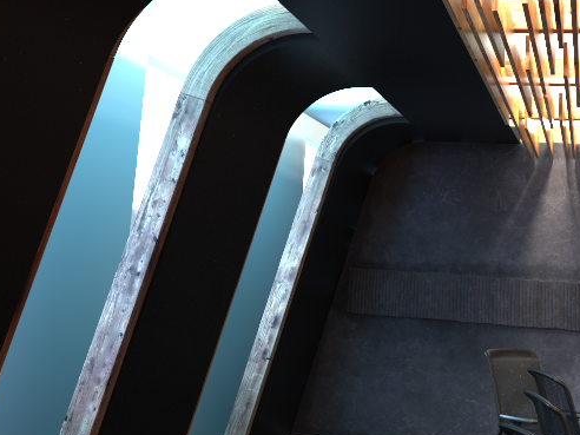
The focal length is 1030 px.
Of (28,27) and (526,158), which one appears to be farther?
(526,158)

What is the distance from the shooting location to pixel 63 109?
4.62 metres

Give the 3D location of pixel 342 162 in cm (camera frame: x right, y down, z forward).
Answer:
(48, -50, 951)

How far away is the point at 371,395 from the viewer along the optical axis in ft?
35.4

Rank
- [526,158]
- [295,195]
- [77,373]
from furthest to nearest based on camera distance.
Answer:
[295,195] > [526,158] > [77,373]

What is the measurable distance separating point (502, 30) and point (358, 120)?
14.2 ft

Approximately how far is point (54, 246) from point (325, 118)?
6598mm

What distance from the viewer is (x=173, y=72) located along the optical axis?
29.3 feet

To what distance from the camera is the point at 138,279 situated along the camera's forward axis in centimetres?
620

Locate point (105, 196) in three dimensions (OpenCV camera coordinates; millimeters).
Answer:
(-1339, -160, 7655)

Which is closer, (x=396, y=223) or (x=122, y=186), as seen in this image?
(x=122, y=186)

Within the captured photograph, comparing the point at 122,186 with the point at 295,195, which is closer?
the point at 122,186

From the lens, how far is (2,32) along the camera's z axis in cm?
399

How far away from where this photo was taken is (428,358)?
10.7 metres

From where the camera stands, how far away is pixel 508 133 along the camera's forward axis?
9.66 metres

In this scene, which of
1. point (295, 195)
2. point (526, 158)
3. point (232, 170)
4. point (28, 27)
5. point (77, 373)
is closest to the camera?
point (28, 27)

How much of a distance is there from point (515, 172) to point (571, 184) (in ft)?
1.81

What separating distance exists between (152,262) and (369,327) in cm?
495

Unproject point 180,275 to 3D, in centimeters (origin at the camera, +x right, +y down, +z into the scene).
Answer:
(-68, 35, 666)

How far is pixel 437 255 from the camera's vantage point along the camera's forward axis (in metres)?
10.7

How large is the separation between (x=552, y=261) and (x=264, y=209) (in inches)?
121

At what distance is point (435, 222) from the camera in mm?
10710

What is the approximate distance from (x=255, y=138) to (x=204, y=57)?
1.06 m
